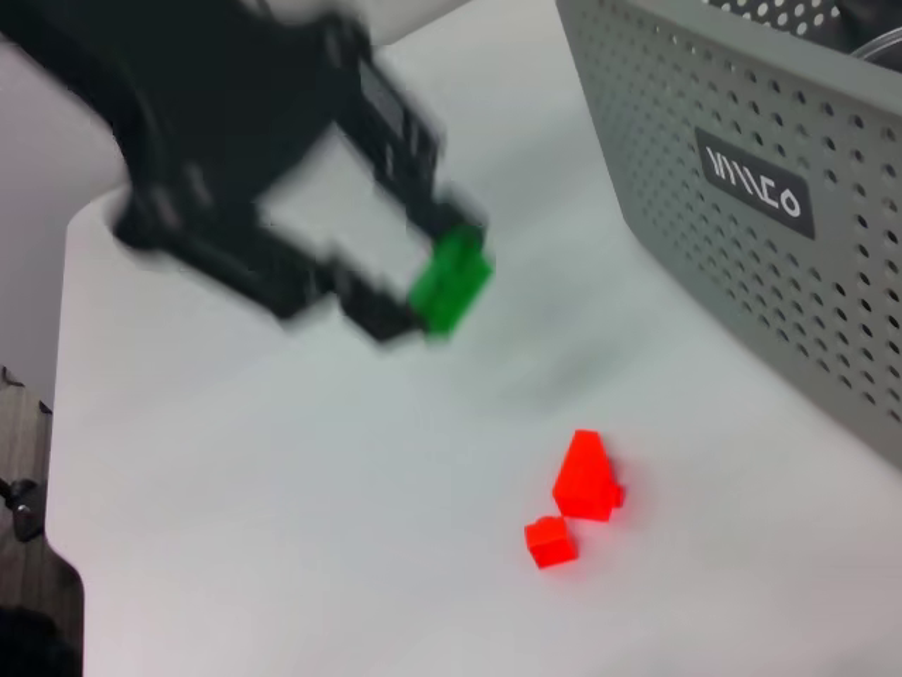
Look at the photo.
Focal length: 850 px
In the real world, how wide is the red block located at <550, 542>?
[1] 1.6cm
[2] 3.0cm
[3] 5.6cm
1
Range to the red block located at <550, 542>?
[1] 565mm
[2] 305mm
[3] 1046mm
2
